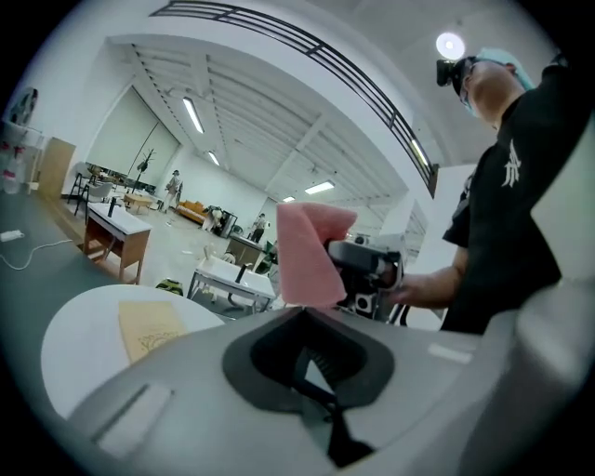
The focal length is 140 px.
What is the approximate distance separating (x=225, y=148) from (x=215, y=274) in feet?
15.19

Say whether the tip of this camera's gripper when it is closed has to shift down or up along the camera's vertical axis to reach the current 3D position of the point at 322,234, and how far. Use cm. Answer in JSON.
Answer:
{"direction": "up", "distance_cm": 5.6}

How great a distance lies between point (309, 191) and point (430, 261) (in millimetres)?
3141

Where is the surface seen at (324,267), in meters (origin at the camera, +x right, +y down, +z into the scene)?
(0.024, 0.031, 0.140)

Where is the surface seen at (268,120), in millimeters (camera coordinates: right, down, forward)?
(-598, -2090, 2040)

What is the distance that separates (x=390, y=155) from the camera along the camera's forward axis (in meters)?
1.46

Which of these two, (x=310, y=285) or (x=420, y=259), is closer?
(x=310, y=285)

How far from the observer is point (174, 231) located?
3.10 m

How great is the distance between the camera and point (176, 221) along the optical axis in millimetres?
3753

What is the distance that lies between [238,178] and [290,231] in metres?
6.29

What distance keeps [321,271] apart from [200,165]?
6.77 meters

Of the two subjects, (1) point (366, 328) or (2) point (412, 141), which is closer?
(1) point (366, 328)

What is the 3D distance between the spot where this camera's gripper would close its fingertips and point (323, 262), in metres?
0.04

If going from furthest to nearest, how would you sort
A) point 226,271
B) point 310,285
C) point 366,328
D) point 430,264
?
point 430,264
point 226,271
point 310,285
point 366,328

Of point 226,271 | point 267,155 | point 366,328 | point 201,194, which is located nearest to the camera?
point 366,328

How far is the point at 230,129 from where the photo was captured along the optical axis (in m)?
2.71

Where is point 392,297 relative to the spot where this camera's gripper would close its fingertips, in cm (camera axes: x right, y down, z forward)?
(15.9, 5.9, 10.8)

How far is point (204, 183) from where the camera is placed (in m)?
4.80

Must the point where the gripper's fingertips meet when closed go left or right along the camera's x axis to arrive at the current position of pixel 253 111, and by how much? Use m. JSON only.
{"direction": "left", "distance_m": 0.859}

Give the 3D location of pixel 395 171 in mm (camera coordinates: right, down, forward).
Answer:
(1237, -863, 1541)

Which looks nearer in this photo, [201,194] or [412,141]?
[412,141]

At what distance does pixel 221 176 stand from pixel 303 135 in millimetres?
4484

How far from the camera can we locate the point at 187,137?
375.4cm

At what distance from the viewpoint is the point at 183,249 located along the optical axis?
2580 millimetres

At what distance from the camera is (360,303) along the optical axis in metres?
0.20

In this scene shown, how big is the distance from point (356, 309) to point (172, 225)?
16.706 feet

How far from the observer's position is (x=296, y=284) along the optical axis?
0.14 meters
